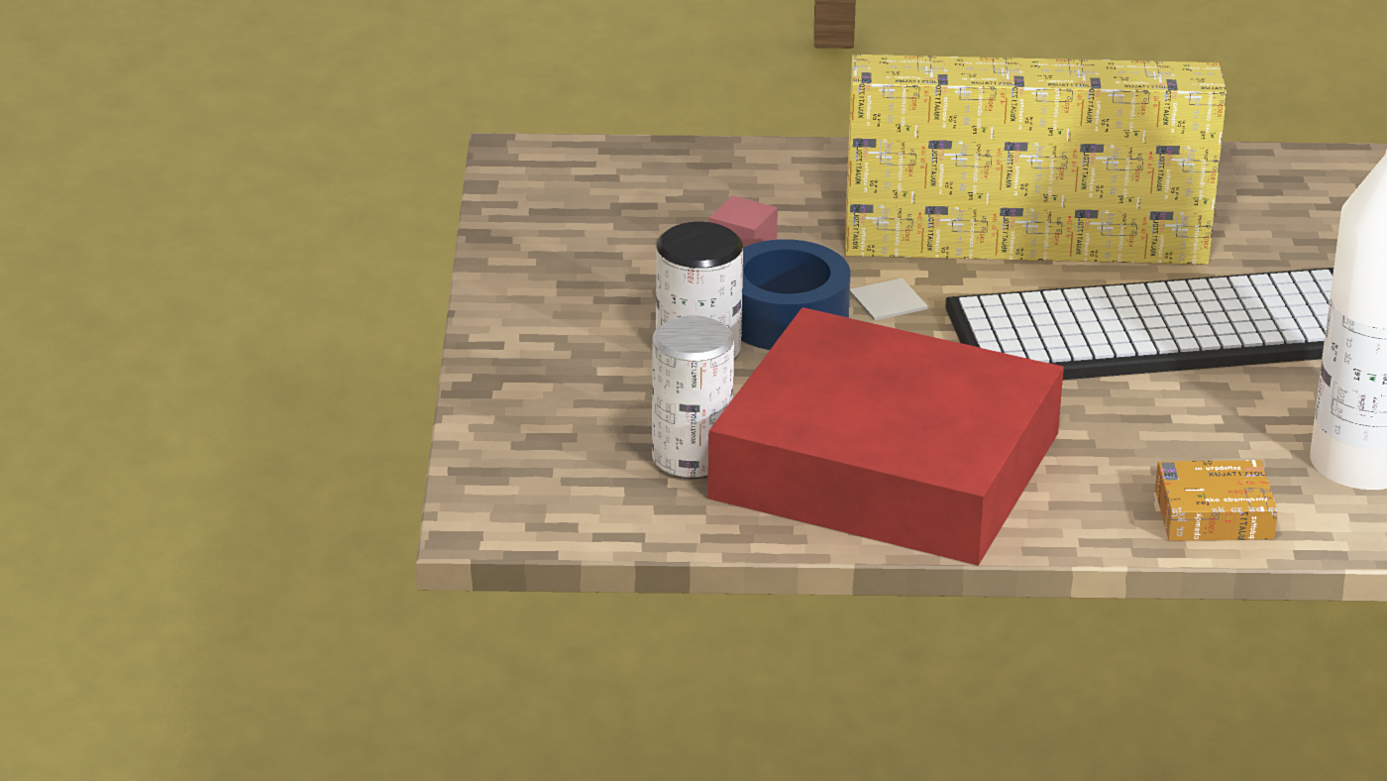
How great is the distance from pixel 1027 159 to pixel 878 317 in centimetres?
19.9

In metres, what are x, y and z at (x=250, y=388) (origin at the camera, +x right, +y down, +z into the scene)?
(-0.539, -0.003, 4.194)

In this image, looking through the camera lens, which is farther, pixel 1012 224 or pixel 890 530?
pixel 1012 224

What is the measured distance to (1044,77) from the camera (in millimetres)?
3056

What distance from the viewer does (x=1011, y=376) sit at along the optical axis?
2.846m

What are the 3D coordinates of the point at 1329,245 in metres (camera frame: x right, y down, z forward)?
(0.582, -0.133, 3.164)

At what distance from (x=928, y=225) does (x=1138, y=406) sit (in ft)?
0.976

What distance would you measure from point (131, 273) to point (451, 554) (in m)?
1.780

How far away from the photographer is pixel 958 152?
3.077m

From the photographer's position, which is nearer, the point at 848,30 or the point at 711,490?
the point at 711,490

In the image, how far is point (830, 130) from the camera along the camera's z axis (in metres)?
4.758

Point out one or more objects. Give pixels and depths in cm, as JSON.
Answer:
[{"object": "tile", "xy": [888, 298], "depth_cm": 307.1}]

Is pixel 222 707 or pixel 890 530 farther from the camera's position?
pixel 222 707

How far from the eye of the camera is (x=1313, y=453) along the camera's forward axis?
2859 millimetres

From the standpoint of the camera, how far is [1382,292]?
2.732m

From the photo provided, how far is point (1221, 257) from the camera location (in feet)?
10.315

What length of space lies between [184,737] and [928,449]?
1176mm

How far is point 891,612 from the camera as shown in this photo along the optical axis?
150.55 inches
